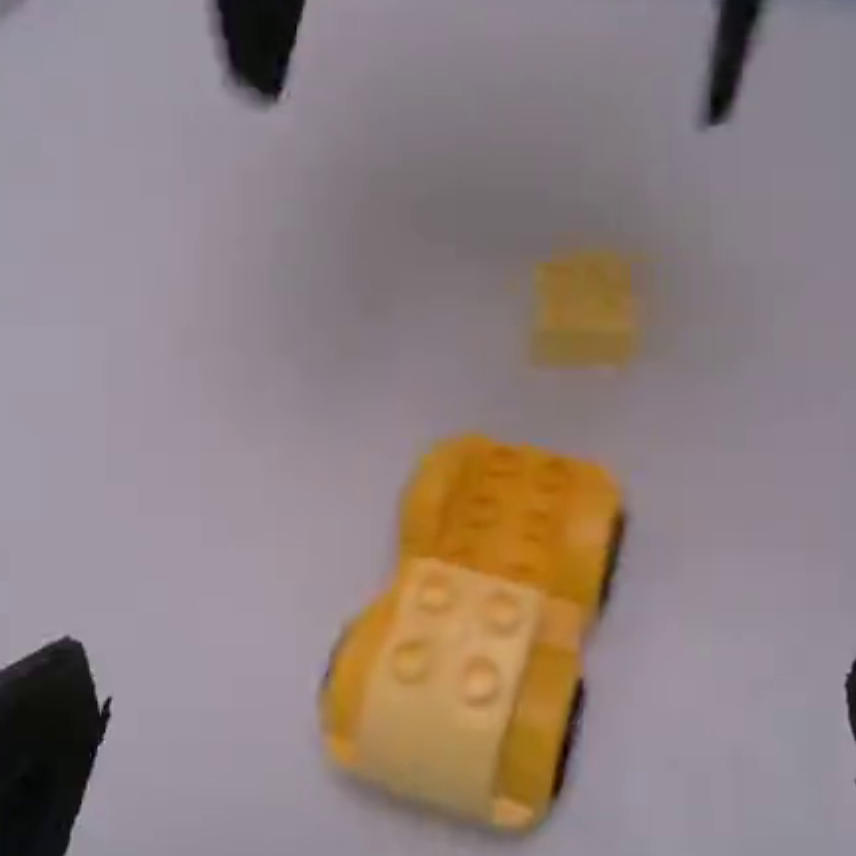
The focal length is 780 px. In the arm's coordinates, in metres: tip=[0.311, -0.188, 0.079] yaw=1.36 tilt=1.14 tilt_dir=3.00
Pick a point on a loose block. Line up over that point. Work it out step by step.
Loose block: at (586, 307)
Going straight down, the gripper lands at: (535, 823)
Offset right in the image: about 0.025 m
Offset up in the image: about 0.153 m
Image right, in the arm's axes = (cos(yaw), sin(yaw)) = (cos(1.36), sin(1.36)) = (0.209, 0.978)
Image up, in the arm's axes = (-sin(yaw), cos(yaw)) = (-0.978, 0.209)
Move = offset right * image right + offset up * image up = 0.025 * (0.209, 0.978) + 0.153 * (-0.978, 0.209) = (-0.144, 0.056) m
Goal = tip + move = (0.311, -0.188) + (-0.144, 0.056) = (0.167, -0.132) m
Distance to move = sqrt((-0.144)^2 + 0.056^2) = 0.155 m
Already lined up (within 0.02 m)? 0.155 >= 0.02, so no
